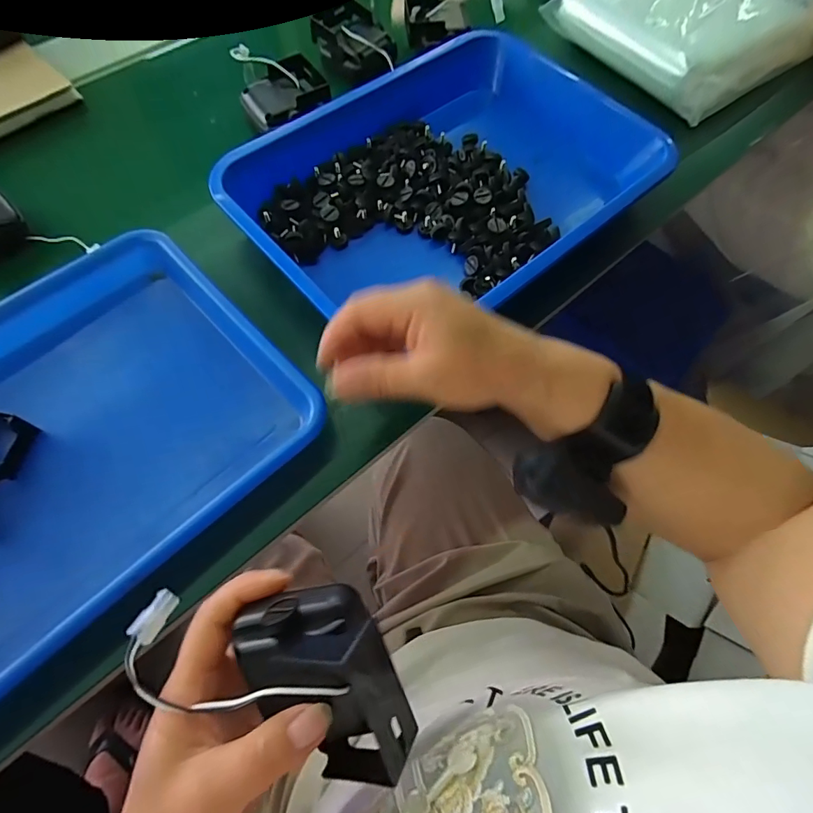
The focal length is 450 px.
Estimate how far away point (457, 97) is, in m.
0.395
